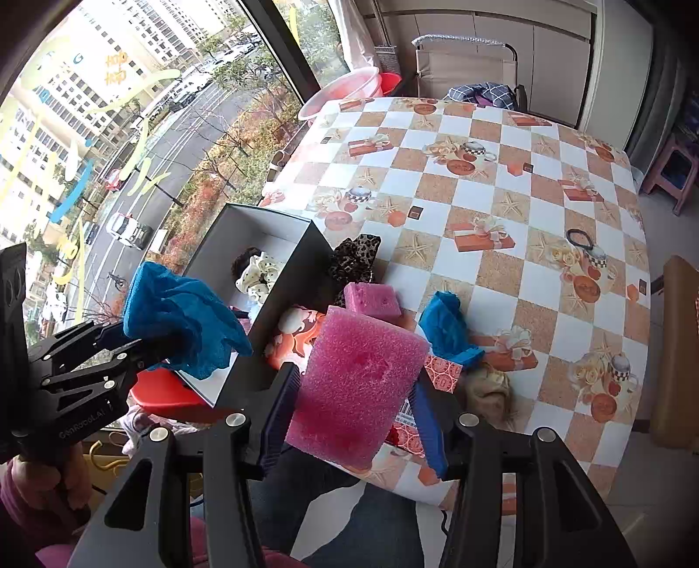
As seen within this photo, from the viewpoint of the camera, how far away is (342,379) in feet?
0.33

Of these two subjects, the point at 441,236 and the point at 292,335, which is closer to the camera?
the point at 292,335

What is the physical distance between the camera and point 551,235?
32.4cm

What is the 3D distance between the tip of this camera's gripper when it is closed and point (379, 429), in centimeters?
3.4

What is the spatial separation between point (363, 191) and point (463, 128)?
257mm

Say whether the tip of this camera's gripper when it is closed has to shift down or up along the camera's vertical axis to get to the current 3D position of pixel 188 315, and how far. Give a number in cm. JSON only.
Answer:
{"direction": "up", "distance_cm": 2.5}

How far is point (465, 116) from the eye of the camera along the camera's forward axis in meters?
0.44

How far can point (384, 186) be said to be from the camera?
44.4 centimetres

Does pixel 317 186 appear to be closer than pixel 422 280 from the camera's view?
No

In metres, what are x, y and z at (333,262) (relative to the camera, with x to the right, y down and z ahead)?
(-0.026, -0.052, 0.382)

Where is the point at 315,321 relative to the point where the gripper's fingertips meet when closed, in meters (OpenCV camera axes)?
(-0.047, -0.009, 0.198)

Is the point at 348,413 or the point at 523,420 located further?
the point at 523,420

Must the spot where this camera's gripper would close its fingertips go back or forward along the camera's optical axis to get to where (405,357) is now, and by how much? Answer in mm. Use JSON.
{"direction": "back", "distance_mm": 31}

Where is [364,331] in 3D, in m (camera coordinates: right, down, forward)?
(0.004, 0.012, 0.100)

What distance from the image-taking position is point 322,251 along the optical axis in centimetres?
38.7

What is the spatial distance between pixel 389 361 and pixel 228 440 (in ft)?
0.21

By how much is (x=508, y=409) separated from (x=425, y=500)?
0.512ft

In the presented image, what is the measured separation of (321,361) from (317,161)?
52.8 cm

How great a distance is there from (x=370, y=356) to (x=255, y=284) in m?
0.31

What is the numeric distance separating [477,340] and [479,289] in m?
0.07

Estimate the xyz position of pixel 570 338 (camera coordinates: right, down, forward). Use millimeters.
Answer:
(294, 53, 273)

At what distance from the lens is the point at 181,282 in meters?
0.15

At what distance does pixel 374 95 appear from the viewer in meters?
0.79

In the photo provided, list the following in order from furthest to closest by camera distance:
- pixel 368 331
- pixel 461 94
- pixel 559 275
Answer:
1. pixel 461 94
2. pixel 559 275
3. pixel 368 331

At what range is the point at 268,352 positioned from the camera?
13.03 inches

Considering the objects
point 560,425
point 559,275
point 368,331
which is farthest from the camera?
point 559,275

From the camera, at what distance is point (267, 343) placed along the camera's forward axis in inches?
13.38
